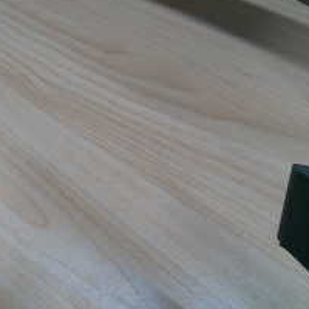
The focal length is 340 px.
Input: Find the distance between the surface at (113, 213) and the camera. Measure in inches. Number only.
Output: 5.3
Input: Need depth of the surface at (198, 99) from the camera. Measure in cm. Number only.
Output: 19.9
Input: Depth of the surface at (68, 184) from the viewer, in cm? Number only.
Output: 13.6
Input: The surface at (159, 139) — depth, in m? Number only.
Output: 0.169
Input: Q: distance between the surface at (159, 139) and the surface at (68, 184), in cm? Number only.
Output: 5.4
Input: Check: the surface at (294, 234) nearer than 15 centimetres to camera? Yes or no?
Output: Yes
